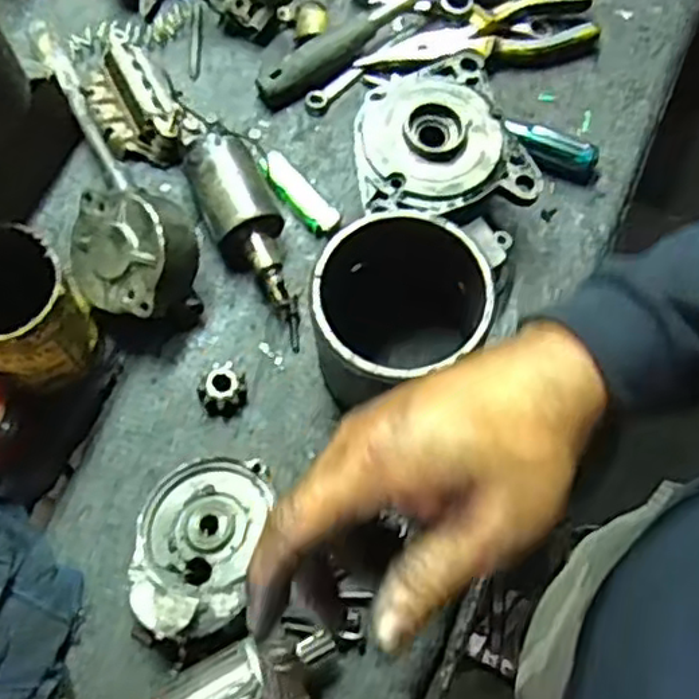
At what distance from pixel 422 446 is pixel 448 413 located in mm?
18

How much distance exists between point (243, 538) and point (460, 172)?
0.929 feet

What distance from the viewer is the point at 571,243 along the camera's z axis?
61.8 cm

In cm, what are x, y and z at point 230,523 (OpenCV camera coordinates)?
(-7.5, 11.0, 51.8)

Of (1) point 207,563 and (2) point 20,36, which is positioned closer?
(1) point 207,563

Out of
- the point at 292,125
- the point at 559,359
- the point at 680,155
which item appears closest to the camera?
the point at 559,359

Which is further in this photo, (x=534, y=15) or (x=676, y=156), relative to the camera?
(x=676, y=156)

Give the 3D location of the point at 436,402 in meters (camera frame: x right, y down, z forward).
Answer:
(0.033, 0.020, 0.307)

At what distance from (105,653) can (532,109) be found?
509 millimetres

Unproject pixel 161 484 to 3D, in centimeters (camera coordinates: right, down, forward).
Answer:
(-12.1, 8.7, 52.7)

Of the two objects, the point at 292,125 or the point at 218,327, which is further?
the point at 292,125

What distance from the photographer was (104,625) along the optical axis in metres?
0.512

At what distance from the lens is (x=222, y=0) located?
0.659 m

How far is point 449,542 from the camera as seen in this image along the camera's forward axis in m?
0.297

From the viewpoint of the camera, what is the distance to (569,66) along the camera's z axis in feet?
2.206

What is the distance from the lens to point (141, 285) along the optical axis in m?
0.532

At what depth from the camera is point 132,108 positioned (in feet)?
2.045

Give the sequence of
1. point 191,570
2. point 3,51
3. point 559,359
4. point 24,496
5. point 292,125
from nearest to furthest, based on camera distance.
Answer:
1. point 559,359
2. point 3,51
3. point 191,570
4. point 24,496
5. point 292,125

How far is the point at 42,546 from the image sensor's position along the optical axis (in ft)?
1.739

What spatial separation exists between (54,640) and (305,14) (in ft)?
1.638

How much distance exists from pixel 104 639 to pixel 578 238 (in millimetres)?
435

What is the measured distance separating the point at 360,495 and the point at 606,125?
0.473 metres

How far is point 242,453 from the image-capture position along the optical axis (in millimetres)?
557
